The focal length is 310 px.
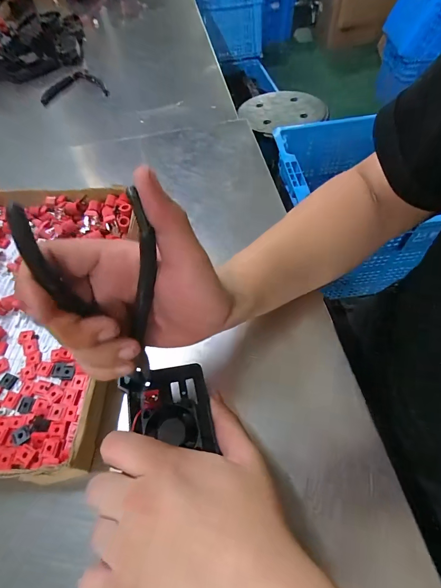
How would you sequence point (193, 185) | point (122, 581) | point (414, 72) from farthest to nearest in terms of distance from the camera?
point (414, 72)
point (193, 185)
point (122, 581)

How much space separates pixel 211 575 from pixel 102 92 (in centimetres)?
73.8

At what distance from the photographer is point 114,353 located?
0.617 ft

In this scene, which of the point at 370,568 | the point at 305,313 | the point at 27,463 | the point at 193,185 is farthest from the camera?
the point at 193,185

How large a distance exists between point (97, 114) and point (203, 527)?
0.685 m

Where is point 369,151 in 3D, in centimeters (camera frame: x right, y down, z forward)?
(41.0, -39.2, 83.9)

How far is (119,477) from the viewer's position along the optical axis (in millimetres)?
196

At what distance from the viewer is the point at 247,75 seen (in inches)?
66.97

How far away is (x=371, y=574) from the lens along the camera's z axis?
217mm

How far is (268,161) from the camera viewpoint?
40.16 inches

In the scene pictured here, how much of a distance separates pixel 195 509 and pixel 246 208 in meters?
0.332

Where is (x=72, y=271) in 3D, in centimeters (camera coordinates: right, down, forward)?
(-8.7, -1.3, 17.9)

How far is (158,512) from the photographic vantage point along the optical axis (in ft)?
0.549

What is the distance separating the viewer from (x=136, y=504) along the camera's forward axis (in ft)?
0.580

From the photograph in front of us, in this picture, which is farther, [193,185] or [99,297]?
[193,185]

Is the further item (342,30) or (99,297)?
(342,30)

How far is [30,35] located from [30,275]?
0.900 meters

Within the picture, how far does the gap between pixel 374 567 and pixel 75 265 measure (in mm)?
292

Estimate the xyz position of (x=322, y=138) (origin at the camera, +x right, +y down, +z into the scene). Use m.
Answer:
(0.275, -0.420, 0.821)

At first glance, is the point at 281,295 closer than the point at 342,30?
Yes

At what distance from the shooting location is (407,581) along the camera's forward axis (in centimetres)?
21.1

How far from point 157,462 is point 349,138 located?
0.899 m

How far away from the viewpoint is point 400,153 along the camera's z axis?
0.912 feet
